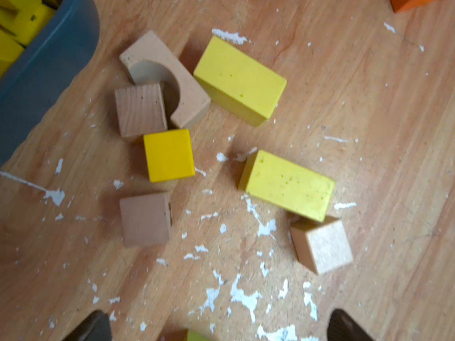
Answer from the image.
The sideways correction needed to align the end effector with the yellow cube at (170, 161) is 1.2 inches to the left.
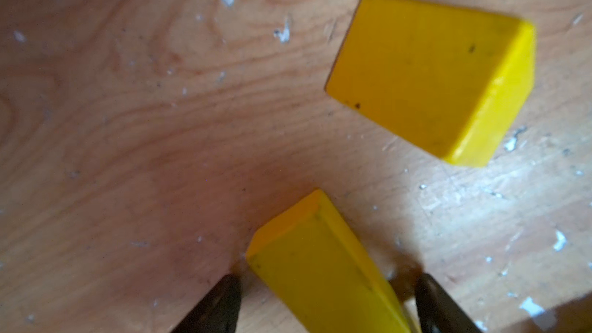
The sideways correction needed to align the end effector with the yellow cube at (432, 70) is 1.0 inches to the right.
